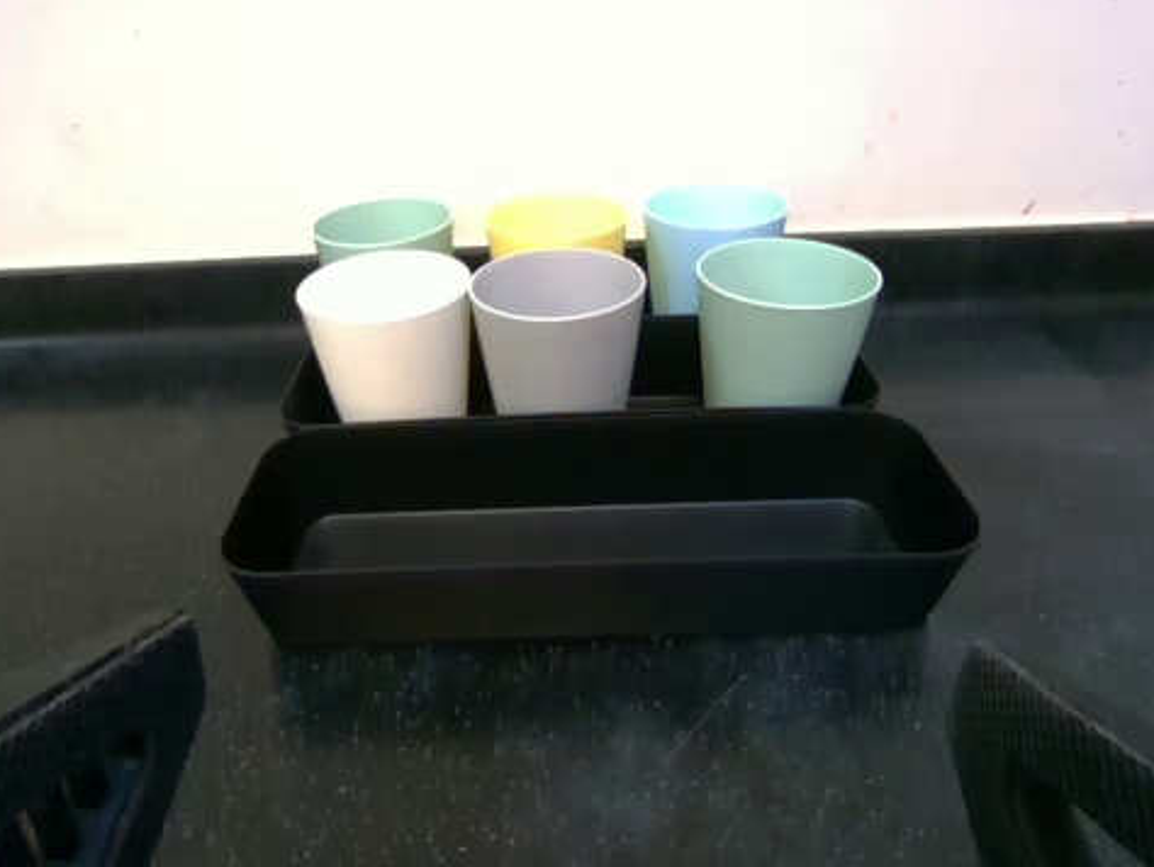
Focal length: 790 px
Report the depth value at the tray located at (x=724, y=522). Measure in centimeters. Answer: 34.4 centimeters
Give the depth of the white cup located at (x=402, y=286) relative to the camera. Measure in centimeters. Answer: 38.9 centimeters
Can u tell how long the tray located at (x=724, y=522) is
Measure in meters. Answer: 0.272 meters
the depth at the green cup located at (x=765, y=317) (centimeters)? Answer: 33.7 centimeters
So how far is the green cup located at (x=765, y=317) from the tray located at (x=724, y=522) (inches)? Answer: 3.5 inches
